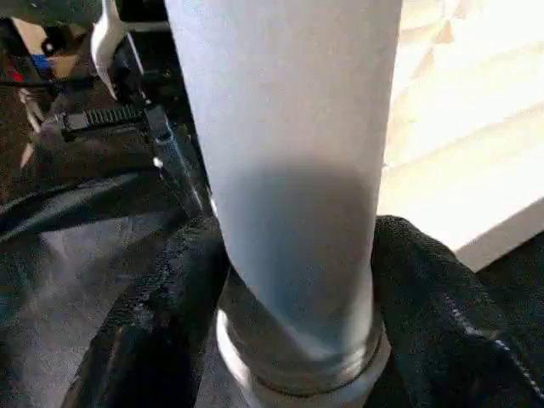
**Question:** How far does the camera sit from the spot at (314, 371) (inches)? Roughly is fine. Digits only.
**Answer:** 3

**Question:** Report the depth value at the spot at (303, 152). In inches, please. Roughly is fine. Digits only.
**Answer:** 2

